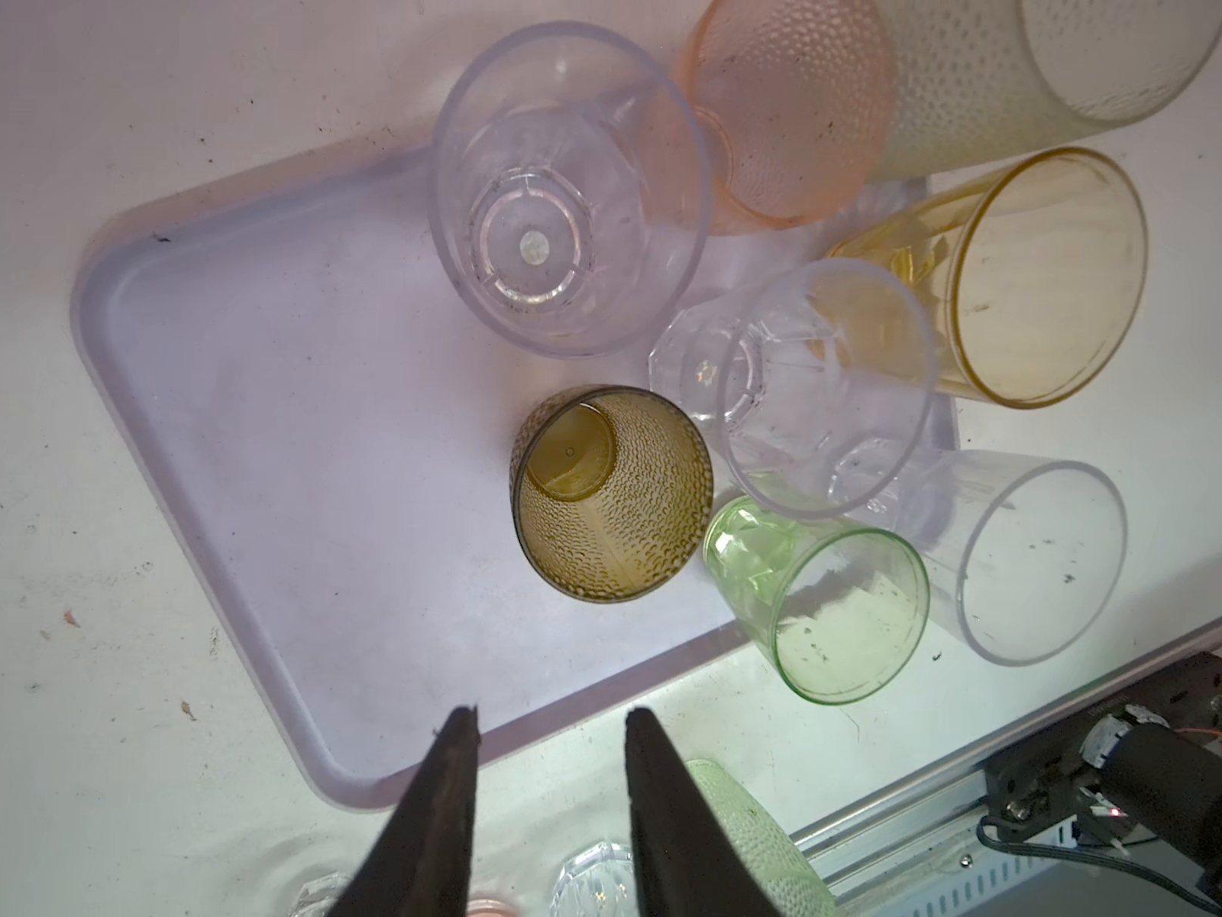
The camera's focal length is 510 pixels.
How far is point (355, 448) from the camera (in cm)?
23.5
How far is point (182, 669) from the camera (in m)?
0.242
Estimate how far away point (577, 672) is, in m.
0.280
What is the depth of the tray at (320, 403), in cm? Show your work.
Physical size: about 27.2 cm
Edge pixels: (297, 189), (545, 735)
Size in the image = sqrt((545 - 297)^2 + (735 - 189)^2) = 600 px
Depth = focal length * physical size / size in the image = 510 * 27.2 / 600 = 23.1 cm
